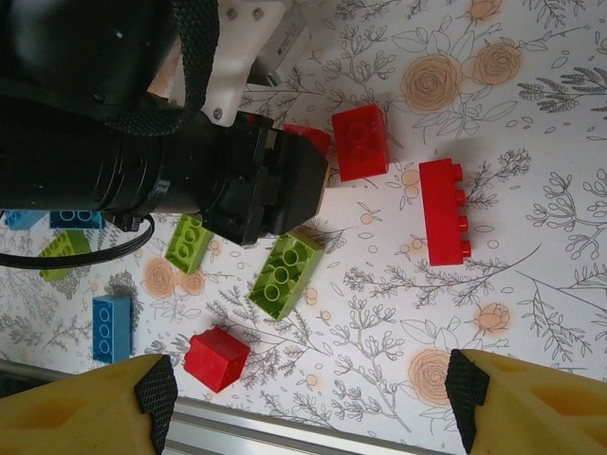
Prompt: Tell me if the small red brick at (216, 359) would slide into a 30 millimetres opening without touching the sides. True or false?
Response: false

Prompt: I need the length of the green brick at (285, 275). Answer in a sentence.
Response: The real-world length of the green brick at (285, 275) comes to approximately 67 millimetres.

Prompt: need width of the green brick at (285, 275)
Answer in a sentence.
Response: To grasp the green brick at (285, 275), the gripper must open about 36 millimetres.

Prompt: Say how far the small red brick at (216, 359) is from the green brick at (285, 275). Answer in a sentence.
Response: The segment joining the small red brick at (216, 359) and the green brick at (285, 275) has a length of 88 millimetres.

